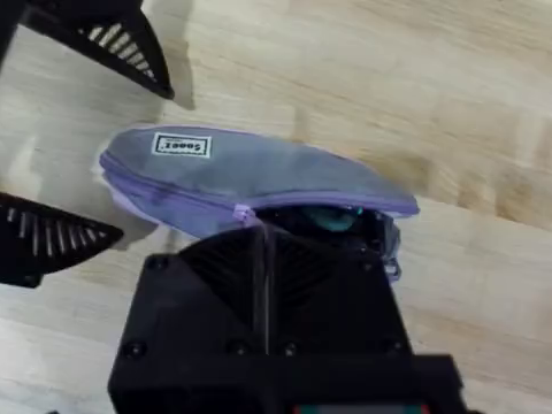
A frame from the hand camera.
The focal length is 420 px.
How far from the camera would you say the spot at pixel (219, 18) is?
342 millimeters.
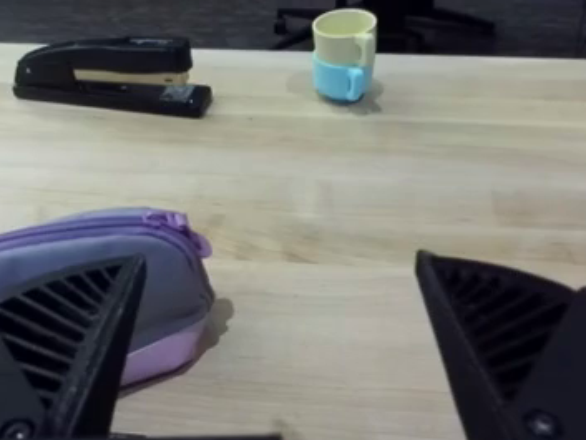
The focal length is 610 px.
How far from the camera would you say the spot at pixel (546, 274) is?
399 millimeters.
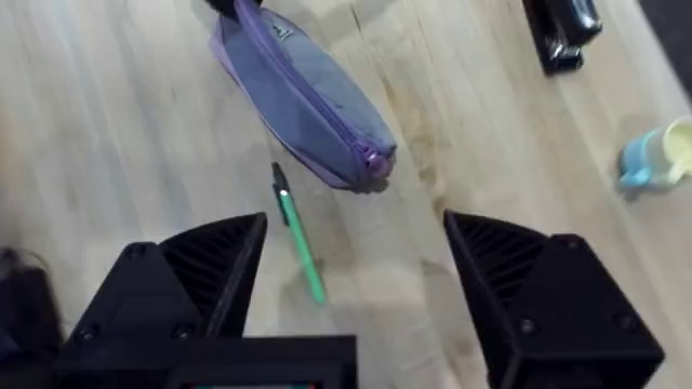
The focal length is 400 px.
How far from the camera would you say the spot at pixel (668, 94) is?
438 millimeters.
